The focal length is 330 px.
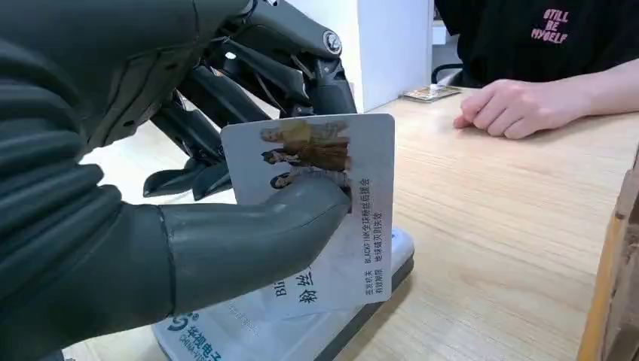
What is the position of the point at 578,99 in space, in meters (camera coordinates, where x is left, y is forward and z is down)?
(-0.281, 0.351, -0.090)

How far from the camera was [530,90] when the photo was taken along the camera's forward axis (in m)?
0.343

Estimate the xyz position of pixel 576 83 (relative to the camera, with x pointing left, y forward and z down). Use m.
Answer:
(-0.286, 0.359, -0.110)

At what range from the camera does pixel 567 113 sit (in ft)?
1.133

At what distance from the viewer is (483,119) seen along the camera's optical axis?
36.5 centimetres

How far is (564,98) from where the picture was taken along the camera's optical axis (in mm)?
347

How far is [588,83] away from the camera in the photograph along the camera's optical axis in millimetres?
359

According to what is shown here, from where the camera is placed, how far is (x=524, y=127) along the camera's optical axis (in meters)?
0.342

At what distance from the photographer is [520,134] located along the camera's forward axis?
34.6 centimetres

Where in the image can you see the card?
(365,218)

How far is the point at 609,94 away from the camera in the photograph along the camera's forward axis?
0.357 m

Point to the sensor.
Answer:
(249, 331)
